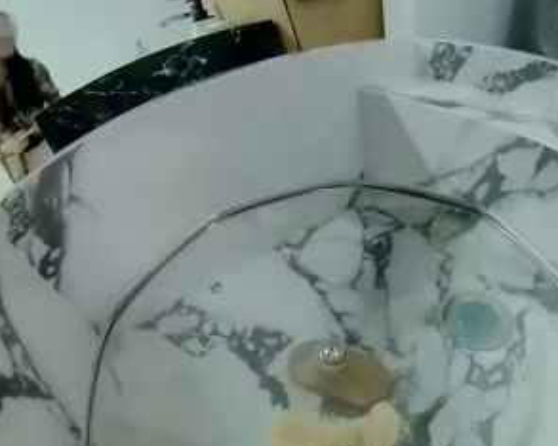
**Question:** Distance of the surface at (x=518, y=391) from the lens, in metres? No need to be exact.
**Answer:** Approximately 0.12 m.

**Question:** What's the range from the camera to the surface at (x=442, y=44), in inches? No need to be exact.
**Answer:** Maybe 10 in.

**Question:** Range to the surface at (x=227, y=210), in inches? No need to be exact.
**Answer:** Looks like 10 in.

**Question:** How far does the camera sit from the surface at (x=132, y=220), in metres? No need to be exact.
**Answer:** That's 0.24 m.

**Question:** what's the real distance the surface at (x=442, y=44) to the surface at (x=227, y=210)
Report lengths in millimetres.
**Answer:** Estimated: 254 mm.

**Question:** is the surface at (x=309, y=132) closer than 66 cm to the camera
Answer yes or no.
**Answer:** yes

